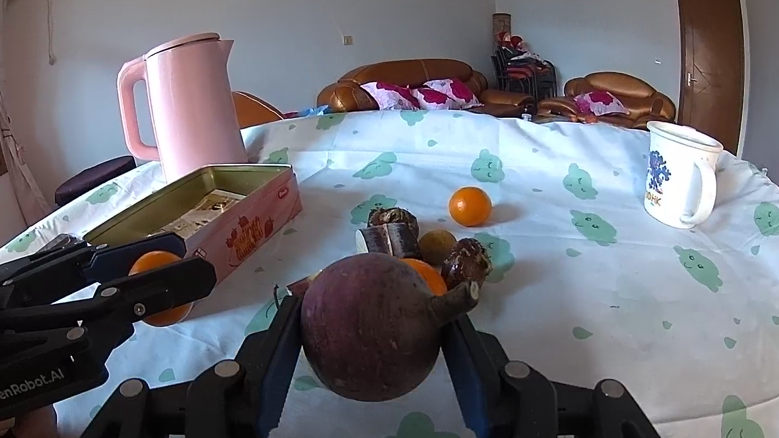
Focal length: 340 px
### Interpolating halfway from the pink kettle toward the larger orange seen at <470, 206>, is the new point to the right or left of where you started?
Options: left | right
right

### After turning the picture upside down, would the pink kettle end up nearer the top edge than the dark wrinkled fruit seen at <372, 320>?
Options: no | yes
no

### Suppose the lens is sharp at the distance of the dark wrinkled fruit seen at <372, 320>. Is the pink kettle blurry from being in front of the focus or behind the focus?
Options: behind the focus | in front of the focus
behind the focus

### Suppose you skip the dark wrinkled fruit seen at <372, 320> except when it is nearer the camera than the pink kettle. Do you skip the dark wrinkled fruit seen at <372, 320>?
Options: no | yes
no

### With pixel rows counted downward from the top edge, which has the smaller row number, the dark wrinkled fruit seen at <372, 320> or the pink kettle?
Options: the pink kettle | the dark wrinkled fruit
the pink kettle

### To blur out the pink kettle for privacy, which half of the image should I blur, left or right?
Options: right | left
left

